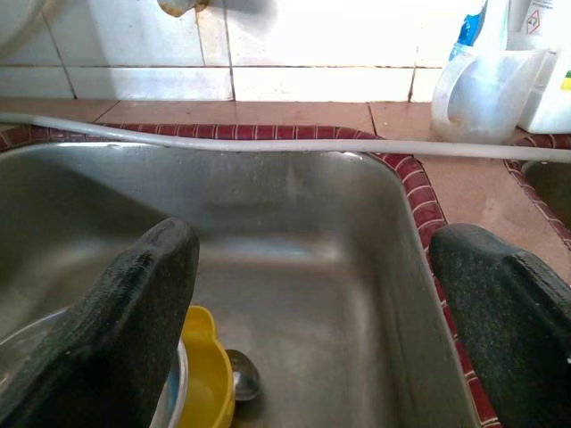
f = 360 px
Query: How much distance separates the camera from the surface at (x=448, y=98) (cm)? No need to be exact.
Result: Depth: 29 cm.
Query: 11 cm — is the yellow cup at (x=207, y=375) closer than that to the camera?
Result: no
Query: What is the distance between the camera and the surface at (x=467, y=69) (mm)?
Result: The surface at (x=467, y=69) sits about 275 mm away.
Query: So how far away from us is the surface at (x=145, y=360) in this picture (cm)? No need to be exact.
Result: Somewhere near 7 cm.
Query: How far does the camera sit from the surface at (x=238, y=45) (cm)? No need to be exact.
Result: That's 38 cm.
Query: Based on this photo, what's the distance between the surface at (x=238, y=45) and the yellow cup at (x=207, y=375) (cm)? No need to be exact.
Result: The distance is about 32 cm.
